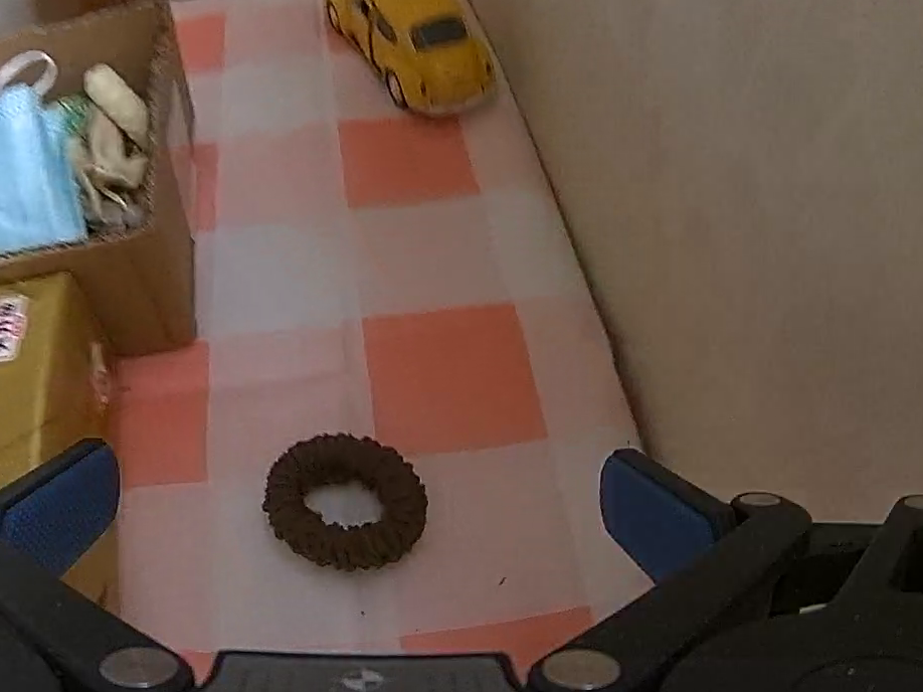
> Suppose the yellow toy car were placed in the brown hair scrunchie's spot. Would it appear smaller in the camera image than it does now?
No
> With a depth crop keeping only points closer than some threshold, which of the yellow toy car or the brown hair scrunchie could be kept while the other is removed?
The brown hair scrunchie
